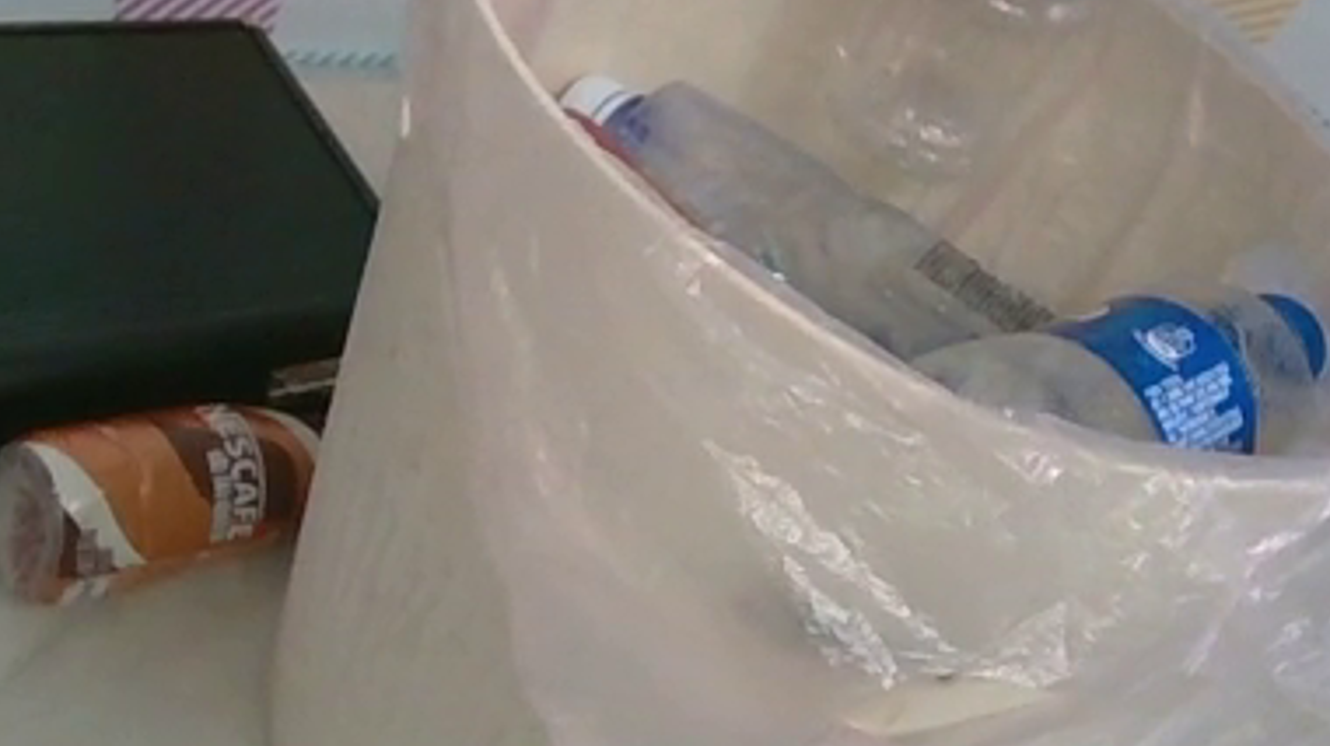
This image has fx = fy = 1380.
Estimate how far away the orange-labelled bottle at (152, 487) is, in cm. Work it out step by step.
Physical size ≈ 5.2 cm
Edge pixels: (138, 416), (169, 570)
Size in pixels = √((169 − 138)² + (570 − 416)²) = 157 px
Depth = focal length × physical size ÷ size in pixels = 1380 × 5.2 ÷ 157 = 45.7 cm
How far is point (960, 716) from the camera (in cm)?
25.6
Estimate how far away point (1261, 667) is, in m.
0.27
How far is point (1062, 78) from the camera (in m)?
0.45
